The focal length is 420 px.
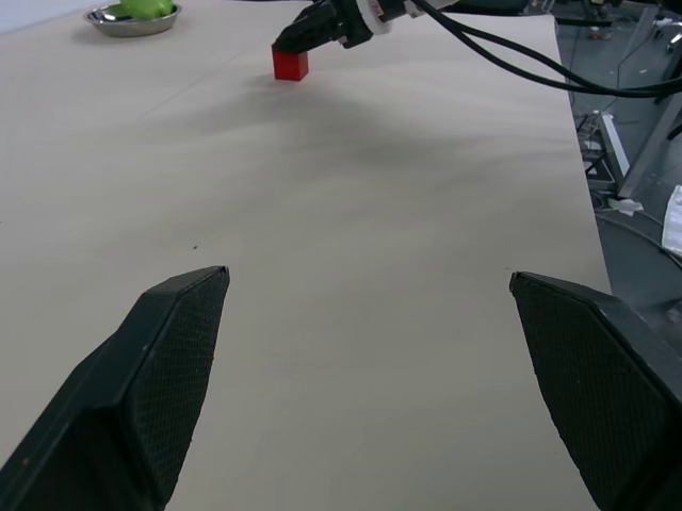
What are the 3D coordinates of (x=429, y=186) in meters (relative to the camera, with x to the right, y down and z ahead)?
(0.066, -0.053, 0.314)

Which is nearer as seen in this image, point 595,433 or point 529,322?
point 595,433

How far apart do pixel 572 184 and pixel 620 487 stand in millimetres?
297

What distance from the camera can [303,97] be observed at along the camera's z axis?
1.468 ft

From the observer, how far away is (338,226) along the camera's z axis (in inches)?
11.04

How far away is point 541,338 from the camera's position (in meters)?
0.088

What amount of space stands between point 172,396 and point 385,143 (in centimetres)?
32.8

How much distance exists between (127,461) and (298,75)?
47.7 centimetres

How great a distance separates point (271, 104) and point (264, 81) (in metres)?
0.070

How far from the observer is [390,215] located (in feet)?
0.944

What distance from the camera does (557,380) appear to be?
8.0 cm

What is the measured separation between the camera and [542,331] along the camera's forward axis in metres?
0.087

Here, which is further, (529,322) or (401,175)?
(401,175)

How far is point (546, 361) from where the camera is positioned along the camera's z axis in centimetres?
8.5

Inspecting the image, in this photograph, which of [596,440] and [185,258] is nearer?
[596,440]

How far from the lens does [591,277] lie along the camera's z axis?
0.240 m

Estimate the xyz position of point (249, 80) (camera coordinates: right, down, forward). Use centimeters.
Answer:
(-10.7, -20.9, 49.2)

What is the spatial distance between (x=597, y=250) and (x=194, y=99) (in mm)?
414

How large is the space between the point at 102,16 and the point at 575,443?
2.652ft

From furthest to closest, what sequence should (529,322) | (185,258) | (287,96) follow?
(287,96), (185,258), (529,322)

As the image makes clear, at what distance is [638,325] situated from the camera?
0.068m

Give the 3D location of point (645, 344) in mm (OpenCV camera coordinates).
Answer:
(47, 14, 64)

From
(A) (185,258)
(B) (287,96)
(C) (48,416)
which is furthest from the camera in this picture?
(B) (287,96)
